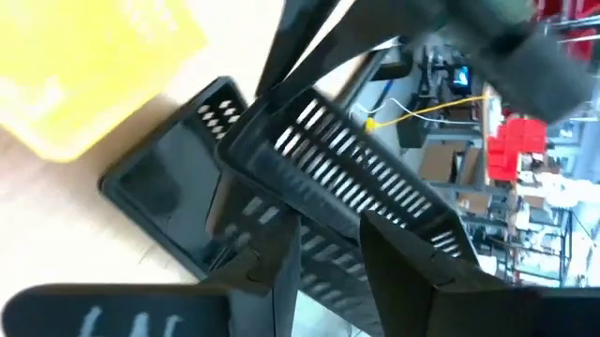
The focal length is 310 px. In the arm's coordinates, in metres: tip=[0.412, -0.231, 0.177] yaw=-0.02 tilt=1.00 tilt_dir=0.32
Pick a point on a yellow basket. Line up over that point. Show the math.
Yellow basket: pixel (95, 52)
Spot straight below the gripper: (227, 205)
Error right in the image ~ -0.004 m
Error up in the image ~ 0.088 m
Image right, in the arm's axes = (cos(yaw), sin(yaw)) = (cos(-0.02), sin(-0.02)) = (1.000, -0.020)
Image up, in the arm's axes = (-sin(yaw), cos(yaw)) = (0.020, 1.000)
Move = error right * image right + error up * image up = -0.004 * (1.000, -0.020) + 0.088 * (0.020, 1.000) = (-0.002, 0.088) m
Goal = tip + move = (0.412, -0.231) + (-0.002, 0.088) = (0.410, -0.143) m
Length of the move = sqrt((-0.002)**2 + 0.088**2) = 0.088 m
Lined up before the move (within 0.02 m)? 0.088 >= 0.02, so no
